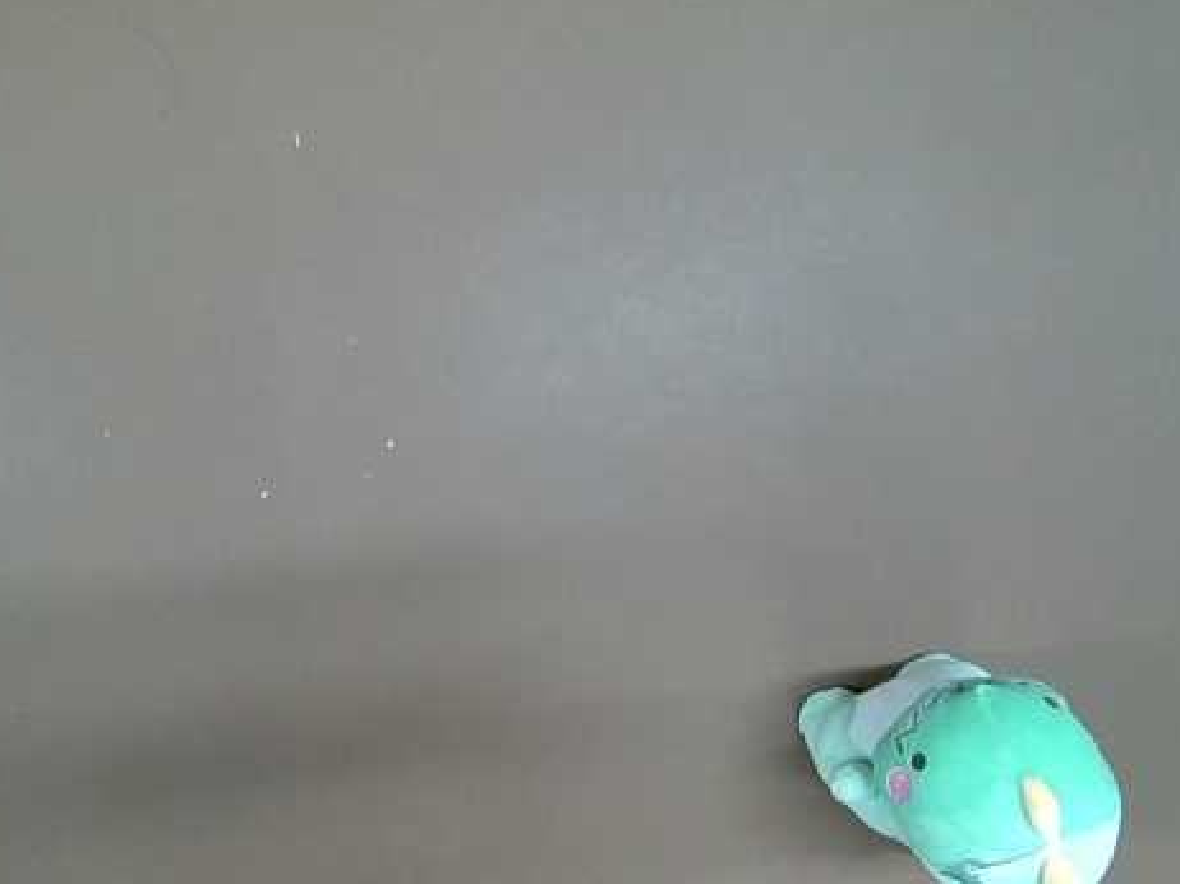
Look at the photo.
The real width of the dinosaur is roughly 10 centimetres.
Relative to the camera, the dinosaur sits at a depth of 44 centimetres.
